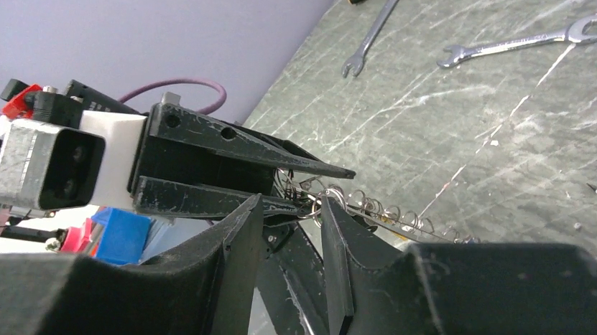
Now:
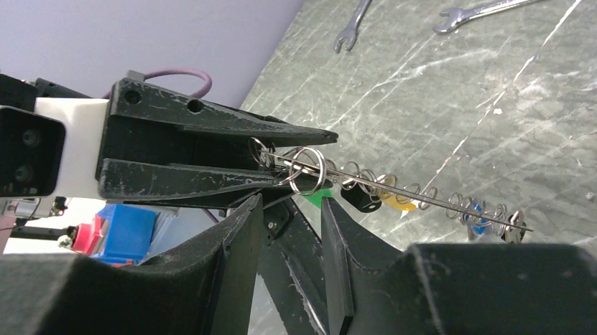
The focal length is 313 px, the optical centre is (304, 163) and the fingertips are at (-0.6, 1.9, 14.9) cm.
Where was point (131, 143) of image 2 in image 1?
[164, 161]
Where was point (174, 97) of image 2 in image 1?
[209, 123]
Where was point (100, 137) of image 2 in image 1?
[135, 152]
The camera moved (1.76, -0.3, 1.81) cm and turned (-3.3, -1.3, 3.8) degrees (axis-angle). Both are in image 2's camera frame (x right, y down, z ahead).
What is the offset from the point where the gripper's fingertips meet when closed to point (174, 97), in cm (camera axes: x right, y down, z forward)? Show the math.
Same point in image 1: (209, 123)
Lens distortion: small
Corrected for the turn = (209, 123) rotated by (3.3, 1.3, -3.8) degrees = (213, 111)
Disparity in x = 213 - 174 = 39 px
Pixels from centre = 213 - 304 = -91 px
Depth = (focal length · move right - pixels from centre · move ahead) / disparity = (313 · 1.76 - (-91) · 1.81) / 39 = (550.88 - (-164.71)) / 39 = 715.59 / 39 = 18.3 cm
Right of the camera = (x - centre x) · depth / focal length = (174 - 304) · 18.3 / 313 = -7.6 cm
Down from the camera = (y - centre y) · depth / focal length = (97 - 163) · 18.3 / 313 = -3.9 cm
From the fingertips = (right, down, depth) - fingertips = (-7.6, -3.9, 18.3) - (-0.6, 1.9, 14.9) = (-7.0, -5.8, 3.4) cm
If I closed now, would that point be between the fingertips? no
